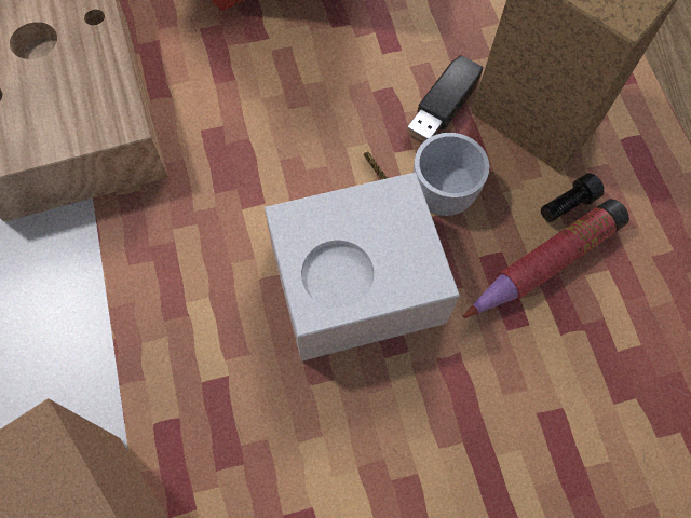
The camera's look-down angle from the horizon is 67 deg.
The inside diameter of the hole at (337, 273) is 2.7 cm.
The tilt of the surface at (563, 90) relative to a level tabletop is 90 deg.
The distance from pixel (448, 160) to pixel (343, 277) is 8.8 cm.
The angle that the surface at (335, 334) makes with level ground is 90 deg.
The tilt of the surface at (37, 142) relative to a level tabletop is 0 deg.
